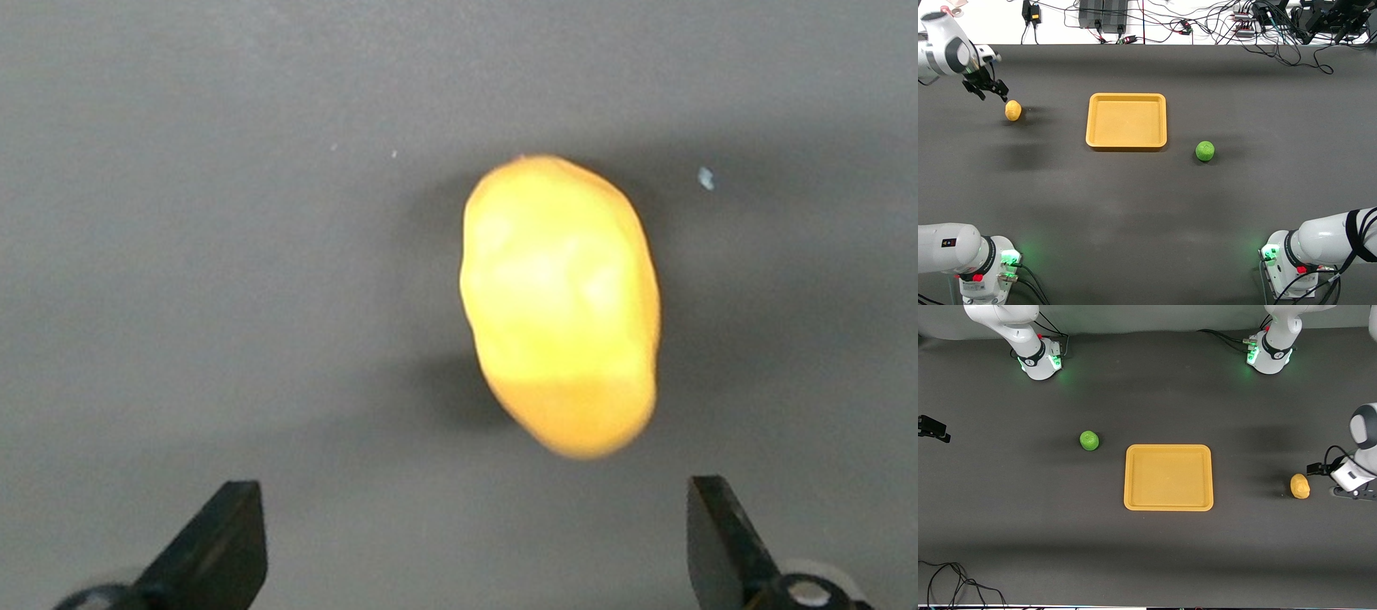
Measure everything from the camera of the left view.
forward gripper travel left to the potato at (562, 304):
4 centimeters
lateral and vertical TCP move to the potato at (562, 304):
2 centimeters to the right / 4 centimeters up
